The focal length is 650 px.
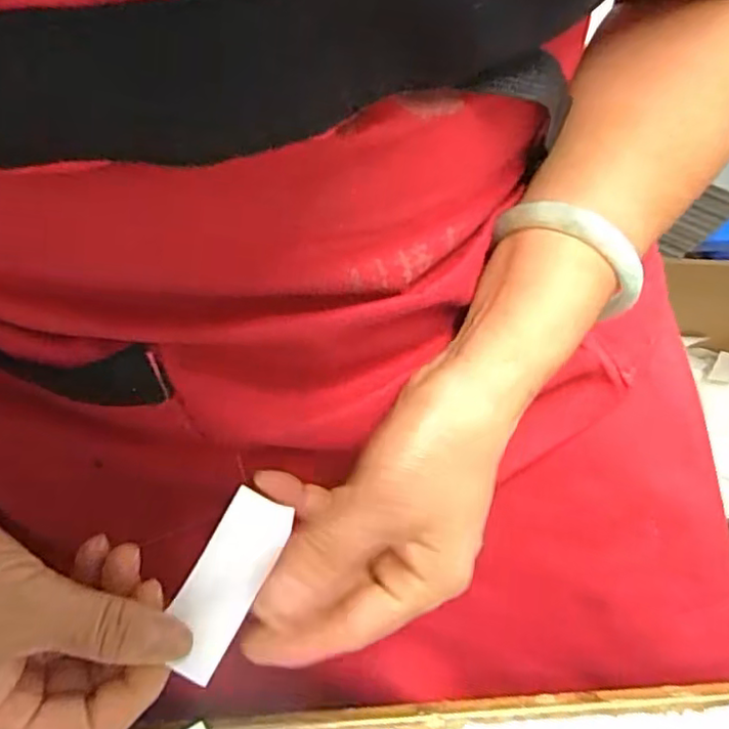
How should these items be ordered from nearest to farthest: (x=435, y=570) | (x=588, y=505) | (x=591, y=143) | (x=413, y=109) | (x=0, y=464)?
(x=413, y=109) < (x=435, y=570) < (x=591, y=143) < (x=0, y=464) < (x=588, y=505)

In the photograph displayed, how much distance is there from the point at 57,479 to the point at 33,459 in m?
0.01

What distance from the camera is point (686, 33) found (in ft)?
0.85

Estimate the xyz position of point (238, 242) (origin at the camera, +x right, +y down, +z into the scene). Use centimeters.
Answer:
(-4.4, -4.3, 22.8)

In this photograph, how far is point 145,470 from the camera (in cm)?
32.7

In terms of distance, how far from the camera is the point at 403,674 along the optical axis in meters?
0.39

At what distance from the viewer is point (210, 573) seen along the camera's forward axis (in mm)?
266

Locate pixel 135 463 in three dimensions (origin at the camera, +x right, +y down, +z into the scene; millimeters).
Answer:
(-114, 49, 327)

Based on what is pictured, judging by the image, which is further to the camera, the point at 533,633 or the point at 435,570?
the point at 533,633

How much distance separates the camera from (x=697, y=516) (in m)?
0.38

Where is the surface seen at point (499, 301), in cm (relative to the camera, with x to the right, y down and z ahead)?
(5.6, -2.6, 27.2)

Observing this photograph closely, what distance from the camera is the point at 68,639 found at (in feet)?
0.74

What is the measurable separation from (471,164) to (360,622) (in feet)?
0.61

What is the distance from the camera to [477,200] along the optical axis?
0.28 meters

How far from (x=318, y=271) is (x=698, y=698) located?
25.2 centimetres

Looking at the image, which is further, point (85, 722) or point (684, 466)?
point (684, 466)

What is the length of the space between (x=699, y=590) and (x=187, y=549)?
0.29m

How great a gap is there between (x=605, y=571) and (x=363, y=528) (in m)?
0.20

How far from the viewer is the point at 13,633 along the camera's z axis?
0.22 metres

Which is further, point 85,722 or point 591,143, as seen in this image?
point 591,143

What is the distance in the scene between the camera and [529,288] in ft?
0.86

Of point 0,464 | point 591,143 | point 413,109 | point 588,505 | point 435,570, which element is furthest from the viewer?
point 588,505

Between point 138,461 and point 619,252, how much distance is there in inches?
9.62
